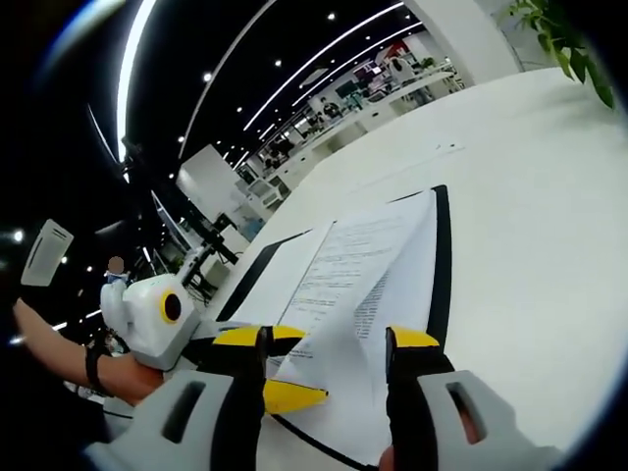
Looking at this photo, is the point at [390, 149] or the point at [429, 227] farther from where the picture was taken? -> the point at [390, 149]
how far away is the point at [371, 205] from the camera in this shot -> 341mm
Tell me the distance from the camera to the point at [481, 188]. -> 189mm
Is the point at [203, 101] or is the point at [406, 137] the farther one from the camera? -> the point at [203, 101]
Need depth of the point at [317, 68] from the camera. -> 4292mm
